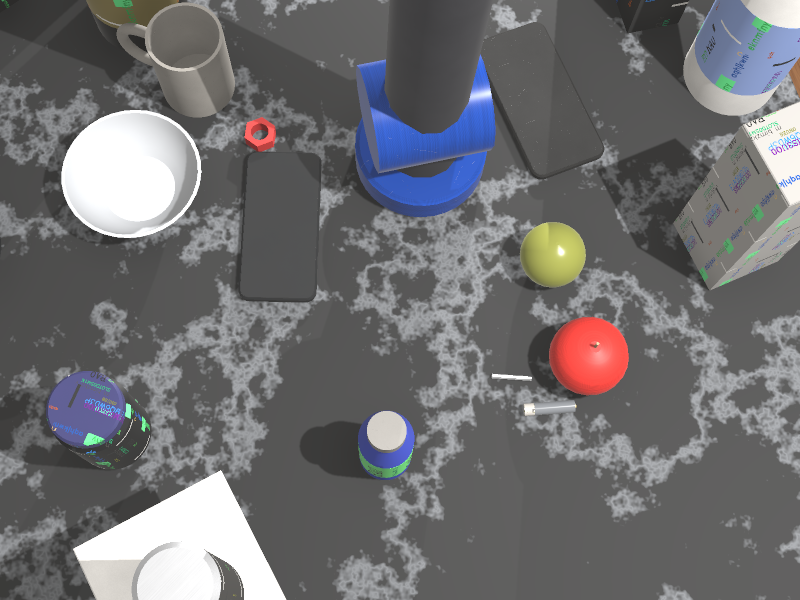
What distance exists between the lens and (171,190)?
3.312 feet

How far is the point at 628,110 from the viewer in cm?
104.8

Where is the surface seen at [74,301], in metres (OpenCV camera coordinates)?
(-0.285, 0.001, 0.981)

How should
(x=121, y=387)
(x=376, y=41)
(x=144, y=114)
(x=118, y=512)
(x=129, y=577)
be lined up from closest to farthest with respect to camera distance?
1. (x=129, y=577)
2. (x=121, y=387)
3. (x=118, y=512)
4. (x=144, y=114)
5. (x=376, y=41)

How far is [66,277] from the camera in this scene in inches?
38.88

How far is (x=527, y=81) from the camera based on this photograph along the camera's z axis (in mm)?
1045

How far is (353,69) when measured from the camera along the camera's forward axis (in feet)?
3.459

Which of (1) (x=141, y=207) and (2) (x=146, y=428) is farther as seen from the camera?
(1) (x=141, y=207)

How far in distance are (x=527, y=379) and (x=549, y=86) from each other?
28.0cm

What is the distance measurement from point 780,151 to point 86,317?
58.6cm

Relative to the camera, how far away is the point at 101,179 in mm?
1009

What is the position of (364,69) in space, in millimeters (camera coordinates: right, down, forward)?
(-29, -185, 902)

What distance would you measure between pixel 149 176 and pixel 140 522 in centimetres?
34.4

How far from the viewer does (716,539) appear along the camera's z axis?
3.060 feet

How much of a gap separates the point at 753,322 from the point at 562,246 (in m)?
0.191

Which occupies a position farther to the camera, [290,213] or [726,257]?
[290,213]

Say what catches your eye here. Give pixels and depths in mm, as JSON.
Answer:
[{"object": "nut", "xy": [257, 127], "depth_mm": 1027}, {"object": "ball", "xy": [552, 254], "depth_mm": 946}]

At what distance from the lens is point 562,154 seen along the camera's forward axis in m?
1.024
